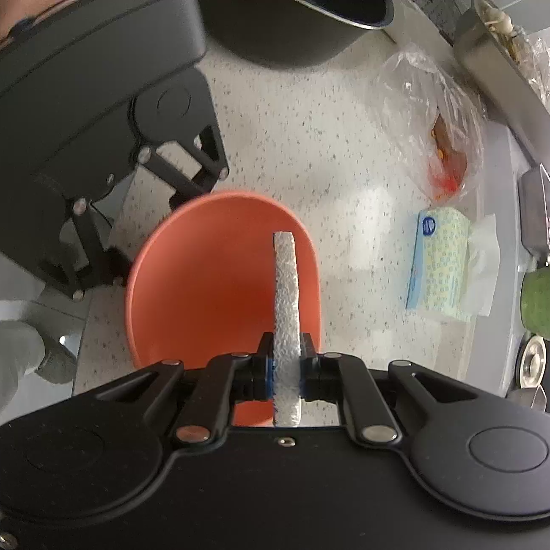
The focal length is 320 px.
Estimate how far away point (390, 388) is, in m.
0.086
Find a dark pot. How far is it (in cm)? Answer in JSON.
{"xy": [306, 25], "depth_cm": 21.2}
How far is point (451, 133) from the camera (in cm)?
38.5
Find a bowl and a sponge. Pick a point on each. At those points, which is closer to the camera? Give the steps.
Bowl: pixel (208, 295), depth ~ 22.3 cm
Sponge: pixel (285, 295), depth ~ 13.5 cm
Depths: 13.5 < 22.3
Answer: sponge
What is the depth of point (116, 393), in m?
0.071
